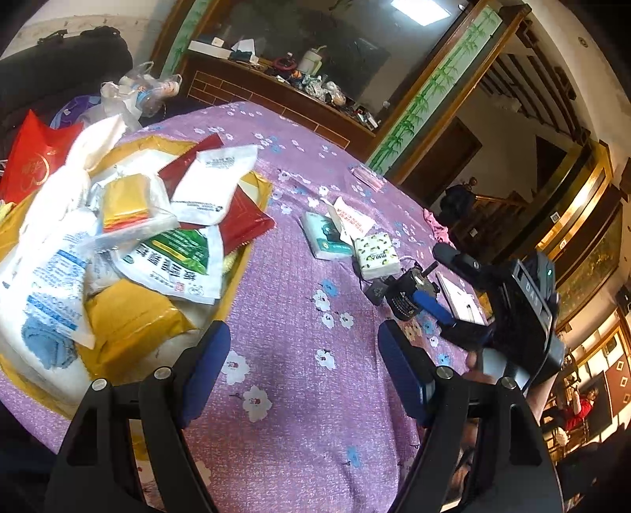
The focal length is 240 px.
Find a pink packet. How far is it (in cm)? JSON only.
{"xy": [369, 176], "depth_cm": 65.6}
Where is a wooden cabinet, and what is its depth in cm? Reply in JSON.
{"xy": [276, 95], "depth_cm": 104.8}
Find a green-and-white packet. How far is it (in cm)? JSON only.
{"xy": [176, 256], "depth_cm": 14.9}
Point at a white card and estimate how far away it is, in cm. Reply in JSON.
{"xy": [460, 299], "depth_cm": 49.8}
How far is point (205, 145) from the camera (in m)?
0.238
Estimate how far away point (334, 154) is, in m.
0.681
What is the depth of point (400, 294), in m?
0.314
